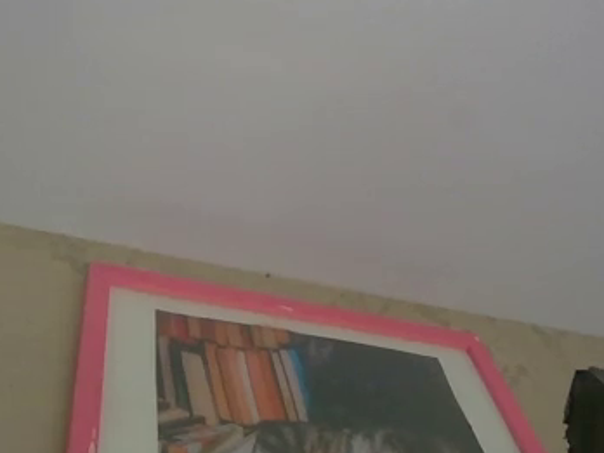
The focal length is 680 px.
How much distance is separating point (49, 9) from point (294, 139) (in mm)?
255

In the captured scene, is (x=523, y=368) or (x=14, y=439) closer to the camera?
(x=14, y=439)

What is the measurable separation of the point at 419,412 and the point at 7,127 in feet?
1.513

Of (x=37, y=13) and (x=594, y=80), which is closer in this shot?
(x=37, y=13)

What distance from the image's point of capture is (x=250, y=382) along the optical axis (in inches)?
23.63

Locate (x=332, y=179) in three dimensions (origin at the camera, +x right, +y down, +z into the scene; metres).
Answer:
(0.030, -0.049, 0.698)

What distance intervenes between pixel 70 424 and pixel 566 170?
0.561 metres

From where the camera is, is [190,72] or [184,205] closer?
[190,72]

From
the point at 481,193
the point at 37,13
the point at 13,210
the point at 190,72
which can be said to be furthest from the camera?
the point at 481,193

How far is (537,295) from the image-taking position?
860 millimetres

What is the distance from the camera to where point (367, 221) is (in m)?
0.740

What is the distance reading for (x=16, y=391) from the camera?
1.651 feet

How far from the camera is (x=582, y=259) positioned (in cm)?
83.8

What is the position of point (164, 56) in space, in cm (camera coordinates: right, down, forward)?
(-12.2, -15.0, 58.3)

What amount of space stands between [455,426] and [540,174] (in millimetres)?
281

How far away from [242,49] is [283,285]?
10.67 inches

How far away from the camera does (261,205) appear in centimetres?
69.9

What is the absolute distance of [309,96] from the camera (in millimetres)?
636

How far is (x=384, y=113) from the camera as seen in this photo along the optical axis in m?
0.663

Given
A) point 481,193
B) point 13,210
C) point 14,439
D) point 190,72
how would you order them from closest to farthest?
point 14,439 < point 190,72 < point 13,210 < point 481,193

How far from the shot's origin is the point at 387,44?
2.033 feet

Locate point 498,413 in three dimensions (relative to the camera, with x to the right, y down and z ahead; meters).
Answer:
(0.193, 0.183, 0.701)

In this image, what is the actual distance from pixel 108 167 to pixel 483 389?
0.440 meters
